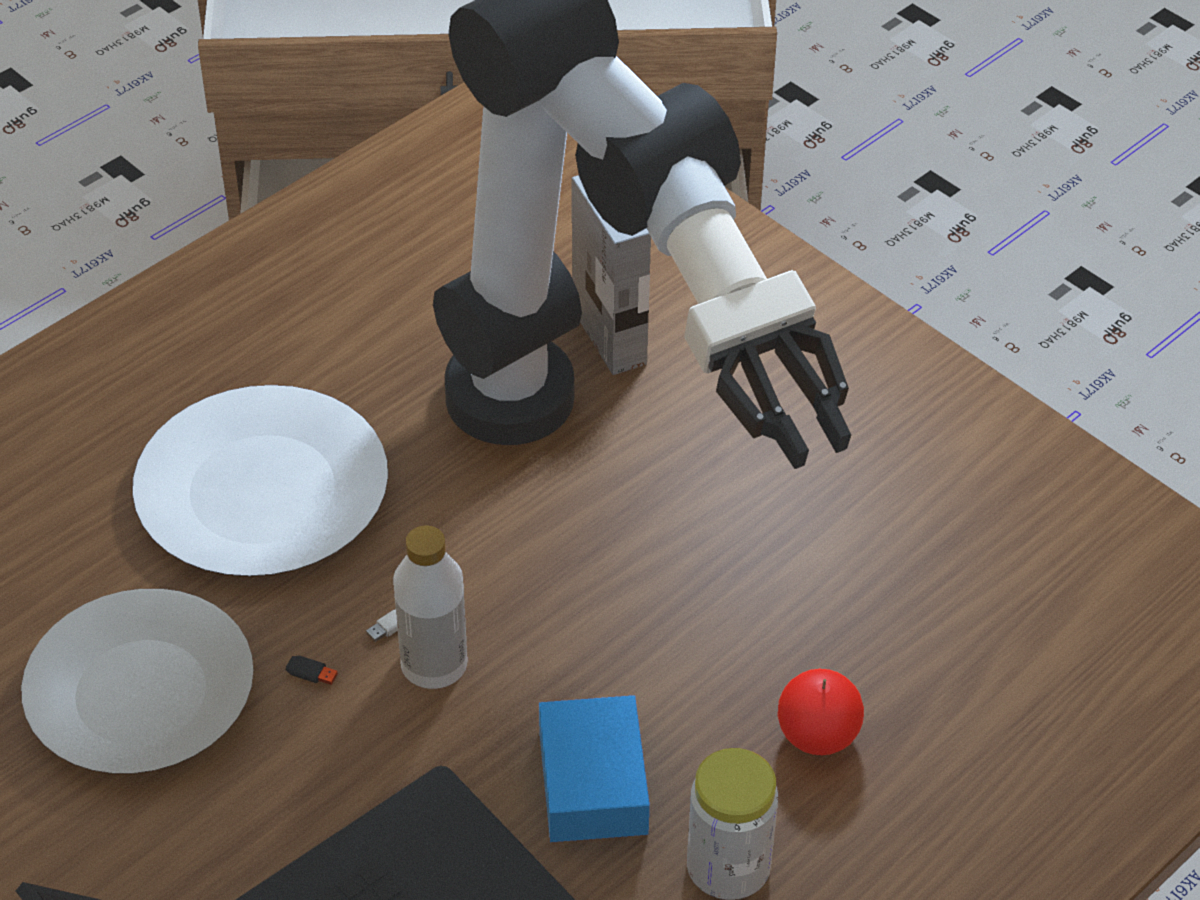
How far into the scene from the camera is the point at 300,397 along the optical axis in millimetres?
2156

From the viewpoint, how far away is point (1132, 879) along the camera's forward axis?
1847 millimetres

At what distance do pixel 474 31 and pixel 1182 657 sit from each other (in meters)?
0.767

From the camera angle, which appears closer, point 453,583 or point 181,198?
point 453,583

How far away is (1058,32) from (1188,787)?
2.049 meters

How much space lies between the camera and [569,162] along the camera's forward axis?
239.5 centimetres

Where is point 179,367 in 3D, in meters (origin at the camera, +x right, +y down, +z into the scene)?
(-0.380, -0.075, 2.203)

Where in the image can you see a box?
[611,284]

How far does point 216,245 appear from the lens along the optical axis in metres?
2.312

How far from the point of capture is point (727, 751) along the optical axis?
1782 mm

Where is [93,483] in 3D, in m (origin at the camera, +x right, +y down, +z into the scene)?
(-0.438, 0.029, 2.109)

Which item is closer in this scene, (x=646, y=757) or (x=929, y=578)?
(x=646, y=757)

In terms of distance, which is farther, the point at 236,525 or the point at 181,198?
the point at 181,198

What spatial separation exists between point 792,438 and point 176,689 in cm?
55.3

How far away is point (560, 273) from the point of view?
2071 mm

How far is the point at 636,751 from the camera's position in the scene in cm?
187.4

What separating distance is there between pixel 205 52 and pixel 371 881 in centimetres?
123.6

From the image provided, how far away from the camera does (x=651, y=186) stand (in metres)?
1.843

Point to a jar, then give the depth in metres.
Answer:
[732,823], 1.755 metres
